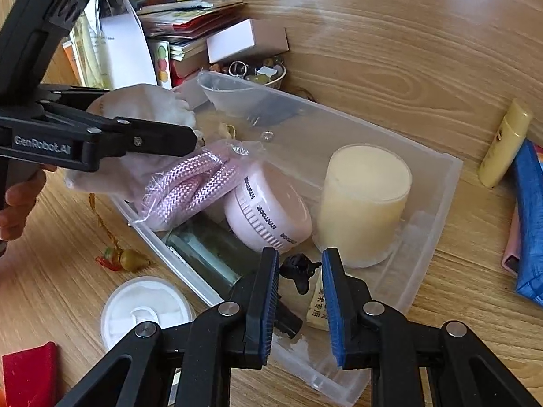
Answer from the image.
What's the actual width across the cream candle?
A. 2.0 inches
B. 2.8 inches
A
Along its longest axis, how long is the cream candle?
A. 3.4 inches
B. 5.5 inches
A
For my depth test, please say which of the cream candle and the gourd charm is the farther object.
A. the gourd charm
B. the cream candle
A
Estimate how far from the lens the yellow bottle is.
A. 17.5 inches
B. 12.1 inches
C. 8.4 inches
D. 5.8 inches
C
Looking at this photo, what's the depth of the pink round jar?
A. 6.0 inches
B. 3.1 inches
A
